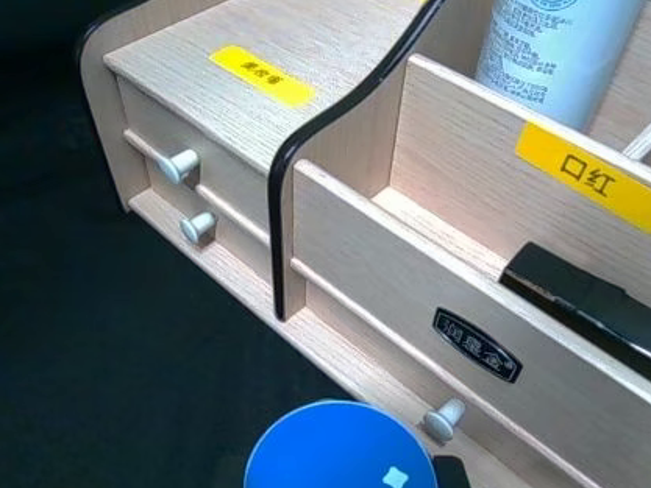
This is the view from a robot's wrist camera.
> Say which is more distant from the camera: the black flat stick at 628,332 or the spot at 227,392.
spot at 227,392
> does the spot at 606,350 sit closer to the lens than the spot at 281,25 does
yes
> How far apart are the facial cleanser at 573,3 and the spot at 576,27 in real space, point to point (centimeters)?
0.7
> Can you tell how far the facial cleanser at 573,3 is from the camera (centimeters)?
18.4
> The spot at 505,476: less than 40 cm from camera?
yes
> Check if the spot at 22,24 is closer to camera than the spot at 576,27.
no
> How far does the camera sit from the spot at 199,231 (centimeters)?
27.1
